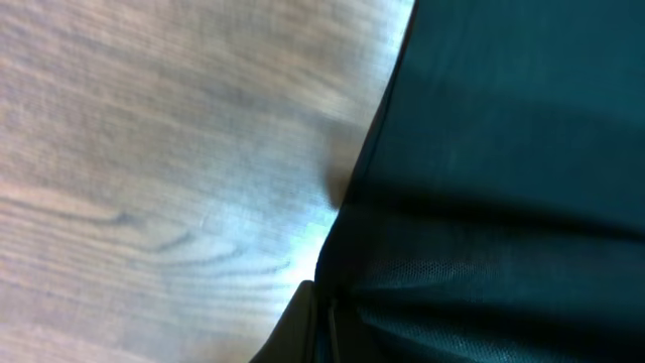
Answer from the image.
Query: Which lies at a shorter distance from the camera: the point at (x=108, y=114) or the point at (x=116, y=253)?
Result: the point at (x=108, y=114)
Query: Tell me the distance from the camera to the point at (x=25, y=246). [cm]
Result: 20.2 centimetres
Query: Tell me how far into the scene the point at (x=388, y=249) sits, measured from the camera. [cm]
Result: 18.8 centimetres
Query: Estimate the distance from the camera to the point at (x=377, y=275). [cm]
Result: 19.3 centimetres
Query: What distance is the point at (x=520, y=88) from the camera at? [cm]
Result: 15.3 centimetres
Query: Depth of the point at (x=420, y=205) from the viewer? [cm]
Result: 18.1 centimetres
